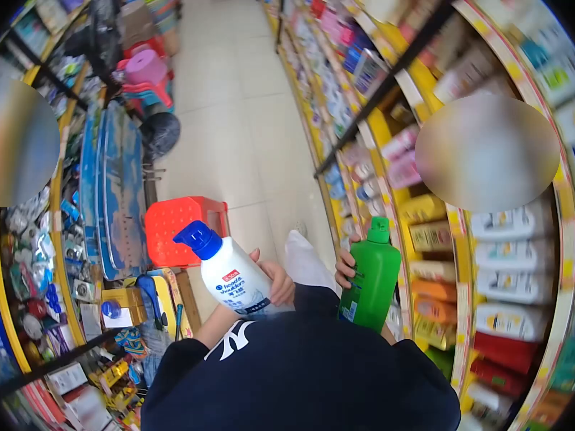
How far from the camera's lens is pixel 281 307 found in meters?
0.313

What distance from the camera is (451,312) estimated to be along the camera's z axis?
432 mm

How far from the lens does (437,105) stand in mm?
381

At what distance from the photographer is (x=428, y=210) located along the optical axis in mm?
494

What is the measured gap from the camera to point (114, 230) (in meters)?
0.663

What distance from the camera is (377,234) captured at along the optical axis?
12.32 inches

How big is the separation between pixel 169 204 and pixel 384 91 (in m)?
0.927

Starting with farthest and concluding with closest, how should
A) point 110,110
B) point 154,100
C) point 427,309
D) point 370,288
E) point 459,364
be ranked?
point 154,100 → point 110,110 → point 427,309 → point 459,364 → point 370,288

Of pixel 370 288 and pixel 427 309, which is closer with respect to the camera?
pixel 370 288

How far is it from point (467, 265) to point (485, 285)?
6.8 cm

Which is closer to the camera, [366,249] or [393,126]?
[366,249]

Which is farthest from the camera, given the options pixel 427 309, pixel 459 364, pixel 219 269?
pixel 427 309

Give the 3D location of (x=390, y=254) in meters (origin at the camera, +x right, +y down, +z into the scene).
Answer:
(0.152, 0.057, 0.295)

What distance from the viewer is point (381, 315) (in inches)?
11.50

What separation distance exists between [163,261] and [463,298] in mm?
1037

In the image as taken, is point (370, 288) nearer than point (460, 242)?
Yes

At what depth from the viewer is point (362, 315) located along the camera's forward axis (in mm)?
291

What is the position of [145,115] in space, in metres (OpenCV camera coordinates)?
(-1.017, -0.737, 1.230)

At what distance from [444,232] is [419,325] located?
13.20 inches

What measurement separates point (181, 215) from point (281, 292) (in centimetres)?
71.9

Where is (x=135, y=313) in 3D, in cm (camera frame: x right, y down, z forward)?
(-67.8, 43.7, 73.8)

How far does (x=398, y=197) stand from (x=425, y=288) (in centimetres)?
29.5

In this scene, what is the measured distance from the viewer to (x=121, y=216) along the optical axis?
28.86 inches
